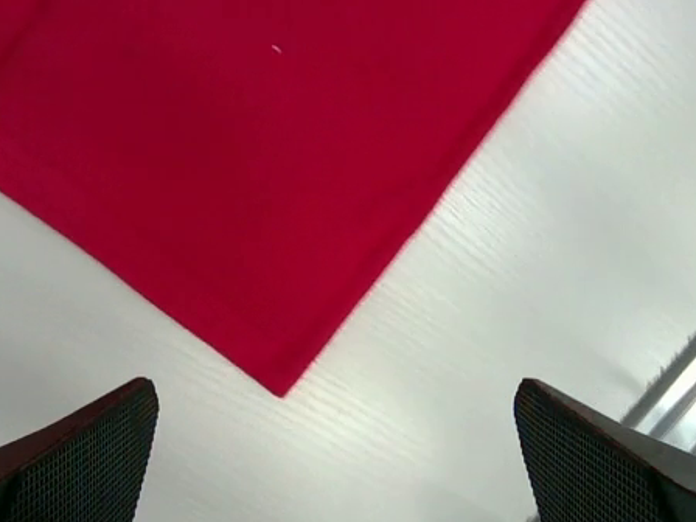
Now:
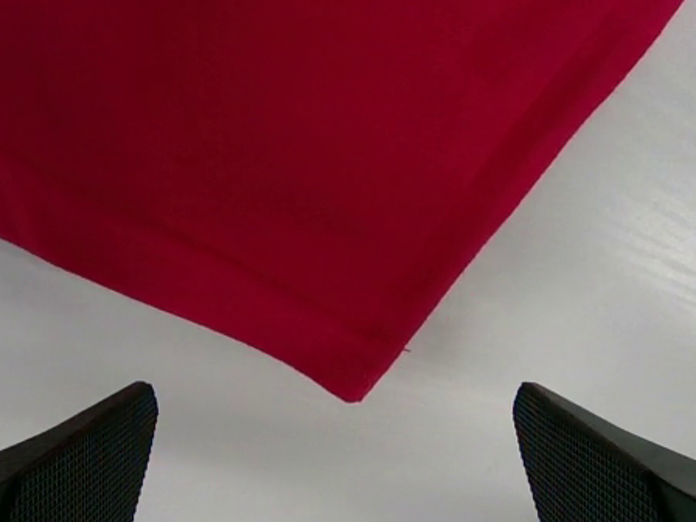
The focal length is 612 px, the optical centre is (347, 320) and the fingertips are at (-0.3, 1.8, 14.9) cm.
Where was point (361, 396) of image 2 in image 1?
[287, 393]
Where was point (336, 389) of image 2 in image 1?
[273, 384]
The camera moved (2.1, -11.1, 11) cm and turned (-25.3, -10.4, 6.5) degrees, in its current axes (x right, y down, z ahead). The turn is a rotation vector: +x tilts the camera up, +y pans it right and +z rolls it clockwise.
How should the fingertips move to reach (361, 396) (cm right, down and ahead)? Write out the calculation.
Same point in image 1: (287, 393)
Lens distortion: small
With the camera's turn undone = (287, 393) rotated by (25.3, 10.4, -6.5) degrees = (393, 115)
Shift in y = 115 - 396 = -281 px
Pixels from centre = 115 - 320 = -205 px
Depth = (focal length * move down - pixels from centre * move ahead) / shift = (612 * (-11.1) - (-205) * 11) / (-281) = (-6793.2 - (-2255)) / (-281) = -4538.2 / (-281) = 16.2 cm
Right of the camera = (x - centre x) * depth / focal length = (361 - 347) * 16.2 / 612 = 0.4 cm
Down from the camera = (y - centre y) * depth / focal length = (396 - 320) * 16.2 / 612 = 2.0 cm
From the fingertips = (right, down, depth) - fingertips = (0.4, 2.0, 16.2) - (-0.3, 1.8, 14.9) = (0.7, 0.2, 1.3) cm
Between the fingers? maybe
